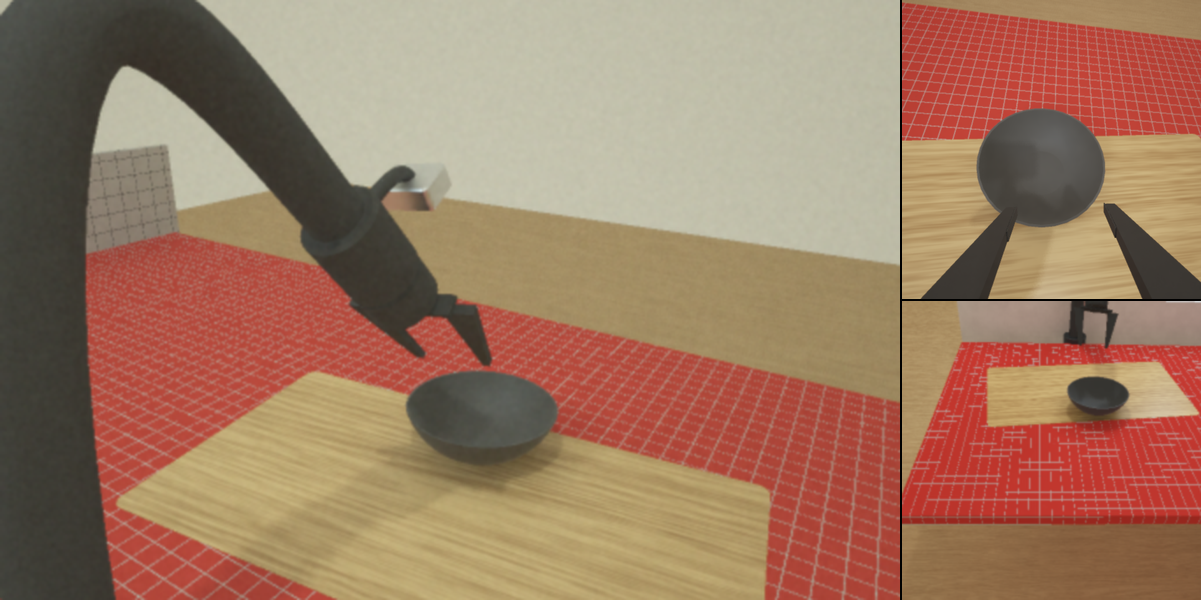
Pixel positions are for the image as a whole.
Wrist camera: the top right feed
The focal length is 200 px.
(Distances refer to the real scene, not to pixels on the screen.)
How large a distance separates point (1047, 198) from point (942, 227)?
0.489ft

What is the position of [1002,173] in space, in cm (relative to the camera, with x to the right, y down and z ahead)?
(-7.5, 3.5, 31.1)

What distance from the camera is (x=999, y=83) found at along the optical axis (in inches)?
16.13

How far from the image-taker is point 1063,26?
20.11 inches

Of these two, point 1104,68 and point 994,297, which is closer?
point 994,297

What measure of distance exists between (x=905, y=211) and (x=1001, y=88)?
257 mm

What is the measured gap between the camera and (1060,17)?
1.943m

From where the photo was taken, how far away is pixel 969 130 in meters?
0.357

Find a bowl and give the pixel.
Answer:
[1041,167]

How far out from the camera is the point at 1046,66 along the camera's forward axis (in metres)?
0.444

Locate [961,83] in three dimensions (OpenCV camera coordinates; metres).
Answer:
(-0.176, -0.129, 0.402)

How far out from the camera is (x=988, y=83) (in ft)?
1.337

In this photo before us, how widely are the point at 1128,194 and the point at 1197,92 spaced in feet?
1.008

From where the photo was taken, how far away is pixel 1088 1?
6.935 ft

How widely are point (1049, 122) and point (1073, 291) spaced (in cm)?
24.2

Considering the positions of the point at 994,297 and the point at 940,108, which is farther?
the point at 940,108

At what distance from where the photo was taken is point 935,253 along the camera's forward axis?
0.887 ft
